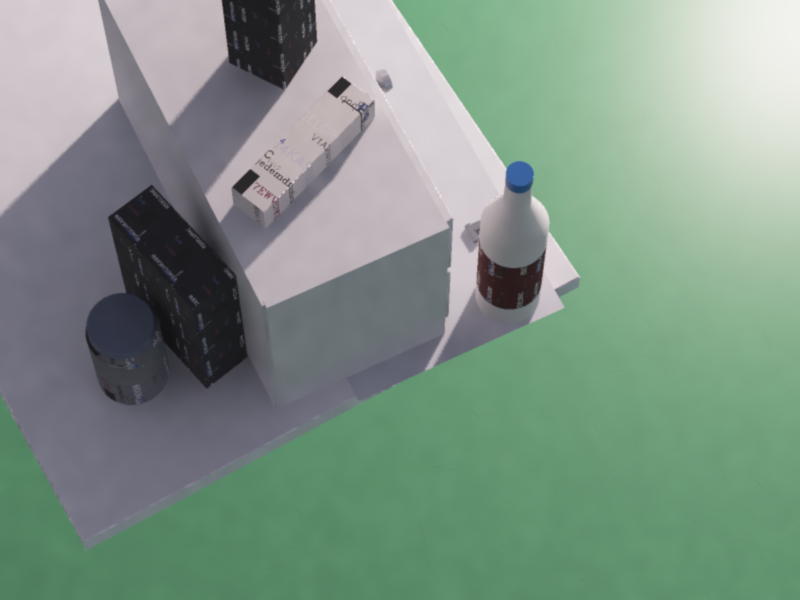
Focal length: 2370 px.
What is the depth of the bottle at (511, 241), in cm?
261.8
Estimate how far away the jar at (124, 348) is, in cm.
259.7
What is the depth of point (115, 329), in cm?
260.3
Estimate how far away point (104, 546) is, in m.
3.329
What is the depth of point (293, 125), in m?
2.517
